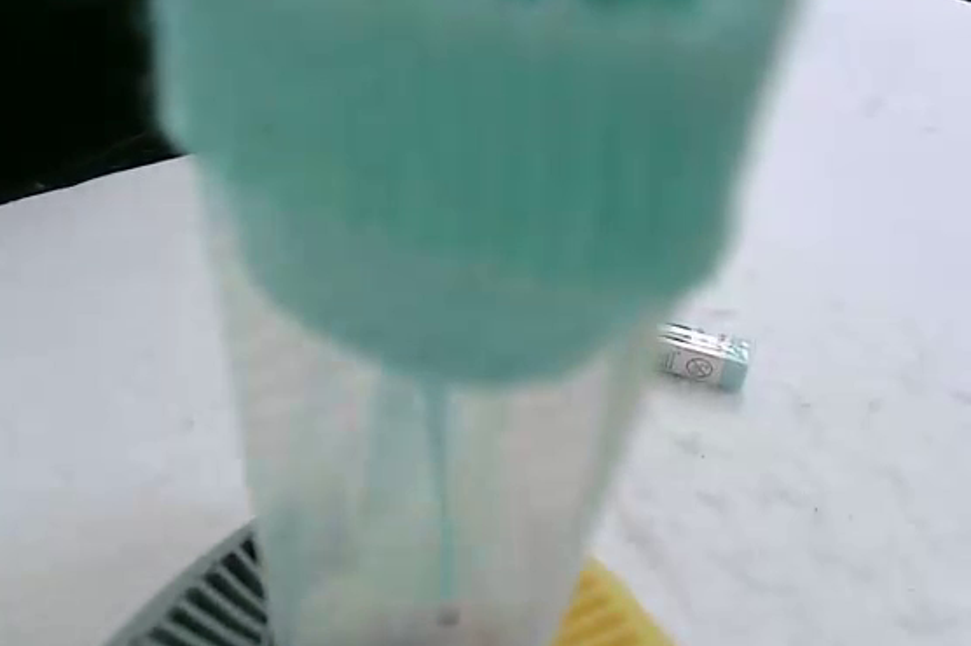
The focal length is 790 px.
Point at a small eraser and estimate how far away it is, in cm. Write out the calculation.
Location: (704, 355)
Endpoints: (659, 347), (746, 369)
Apparent size = √((746 − 659)² + (369 − 347)²) = 90 px
Real size ≈ 3.3 cm
Distance = focal length × real size / apparent size = 790 × 3.3 / 90 = 29.0 cm
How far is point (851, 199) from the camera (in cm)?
39.1
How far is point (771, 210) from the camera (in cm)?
39.2
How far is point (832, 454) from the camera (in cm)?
27.7
